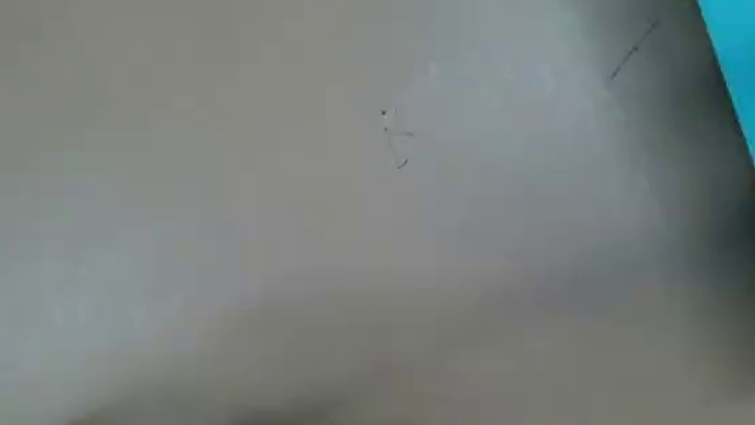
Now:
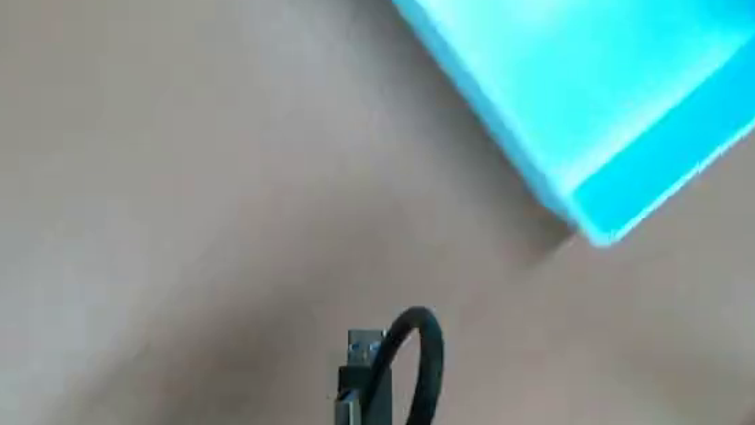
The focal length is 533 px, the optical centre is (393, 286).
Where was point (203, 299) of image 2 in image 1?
[265, 260]
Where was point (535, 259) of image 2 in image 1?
out of view
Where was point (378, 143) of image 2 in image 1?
[604, 103]
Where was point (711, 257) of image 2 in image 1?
out of view
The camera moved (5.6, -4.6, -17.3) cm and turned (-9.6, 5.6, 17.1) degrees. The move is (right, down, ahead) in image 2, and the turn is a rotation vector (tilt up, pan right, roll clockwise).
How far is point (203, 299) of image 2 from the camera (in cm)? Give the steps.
In image 1: (265, 260)
Lens distortion: small
Corrected for the turn = (265, 260) rotated by (9.6, -5.6, -17.1) degrees = (191, 217)
Shift in y = 217 - 299 = -82 px
Pixels from centre = 217 - 286 = -69 px
Depth = (focal length × move down - pixels from centre × move ahead) / shift = (533 × (-4.6) - (-69) × (-17.3)) / (-82) = (-2451.8 - 1193.7) / (-82) = -3645.5 / (-82) = 44.5 cm
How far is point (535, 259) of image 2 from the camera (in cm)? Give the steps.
In image 1: out of view, so can't triangulate
Estimated depth ≈ 47.7 cm
